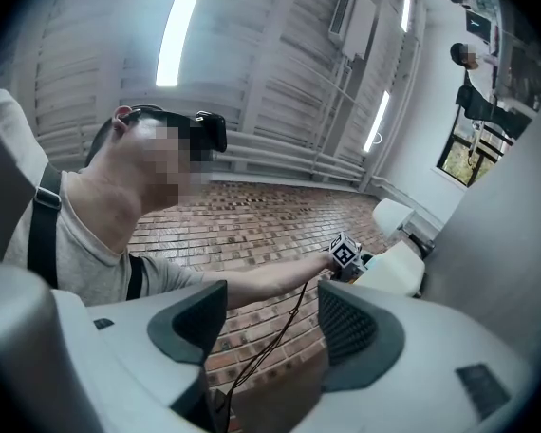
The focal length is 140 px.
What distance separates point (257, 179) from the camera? I'd say 176.0 cm.
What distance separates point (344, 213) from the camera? I'd say 166.4 cm.
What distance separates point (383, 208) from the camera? I'd say 62.0 cm.
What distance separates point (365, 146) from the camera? I'd say 210.4 cm.
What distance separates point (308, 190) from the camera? I'd say 197.3 cm.
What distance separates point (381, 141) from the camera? I'd say 243.7 cm.
